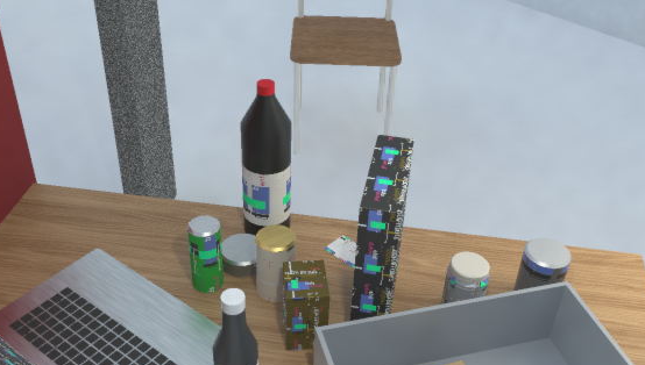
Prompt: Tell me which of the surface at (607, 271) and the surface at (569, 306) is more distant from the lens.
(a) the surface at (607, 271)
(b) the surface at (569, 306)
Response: (a) the surface at (607, 271)

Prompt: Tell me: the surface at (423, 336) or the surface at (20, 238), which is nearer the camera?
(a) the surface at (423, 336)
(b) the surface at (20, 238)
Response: (a) the surface at (423, 336)

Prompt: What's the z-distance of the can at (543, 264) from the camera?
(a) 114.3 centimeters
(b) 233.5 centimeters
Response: (a) 114.3 centimeters

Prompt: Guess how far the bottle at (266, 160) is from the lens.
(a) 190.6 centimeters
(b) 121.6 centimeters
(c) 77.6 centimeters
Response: (b) 121.6 centimeters

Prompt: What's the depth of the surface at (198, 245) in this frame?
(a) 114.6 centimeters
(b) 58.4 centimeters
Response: (a) 114.6 centimeters

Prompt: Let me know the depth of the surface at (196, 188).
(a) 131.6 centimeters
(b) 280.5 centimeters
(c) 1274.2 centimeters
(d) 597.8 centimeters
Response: (b) 280.5 centimeters

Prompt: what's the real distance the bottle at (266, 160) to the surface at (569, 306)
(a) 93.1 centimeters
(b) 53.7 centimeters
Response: (b) 53.7 centimeters

